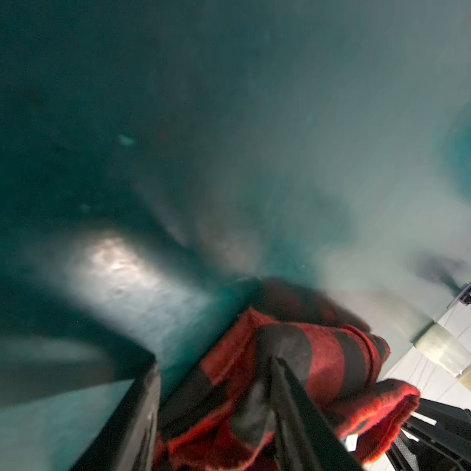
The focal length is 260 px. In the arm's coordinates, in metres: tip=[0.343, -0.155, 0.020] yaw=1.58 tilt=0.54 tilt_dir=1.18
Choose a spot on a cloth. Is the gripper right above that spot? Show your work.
Cloth: at (217, 424)
Spot straight below the gripper: (198, 352)
Gap right in the picture ≈ -0.002 m
Gap up in the picture ≈ -0.017 m
Picture right, in the arm's axes = (cos(yaw), sin(yaw)) = (cos(1.58), sin(1.58)) = (-0.009, 1.000)
Picture up, in the arm's axes = (-sin(yaw), cos(yaw)) = (-1.000, -0.009)
Move = gap right × picture right + gap up × picture up = -0.002 × (-0.009, 1.000) + (-0.017) × (-1.000, -0.009) = (0.017, -0.002) m
New position = tip + move = (0.343, -0.155) + (0.017, -0.002) = (0.360, -0.157) m
Length of the move = √(0.017² + (-0.002)²) = 0.017 m
Lined up (within 0.02 m)? 0.017 < 0.02, so yes
